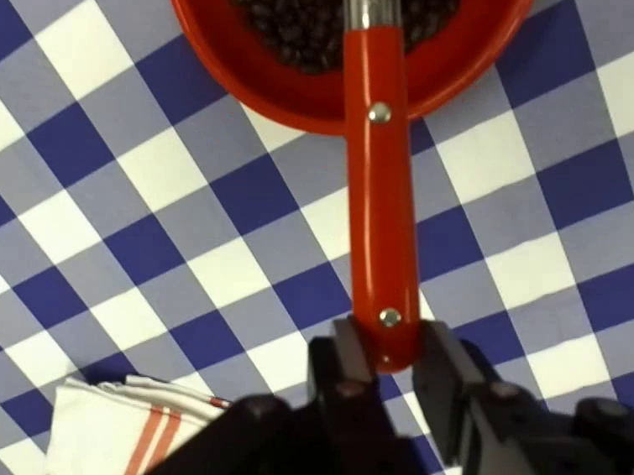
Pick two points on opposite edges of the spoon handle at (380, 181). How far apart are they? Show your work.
True size ~ 1.6 cm
Endpoints: (348, 183), (411, 180)
Size in the image = sqrt((411 - 348)**2 + (183 - 180)**2) = 63 px
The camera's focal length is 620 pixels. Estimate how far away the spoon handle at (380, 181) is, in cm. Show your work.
Depth = focal length * true size / size in the image = 620 * 1.6 / 63 = 15.7 cm
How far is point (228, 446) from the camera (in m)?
0.107
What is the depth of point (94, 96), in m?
0.364
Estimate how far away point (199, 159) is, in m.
0.374
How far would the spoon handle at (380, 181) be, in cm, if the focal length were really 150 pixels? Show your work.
Depth = focal length * true size / size in the image = 150 * 1.6 / 63 = 3.8 cm
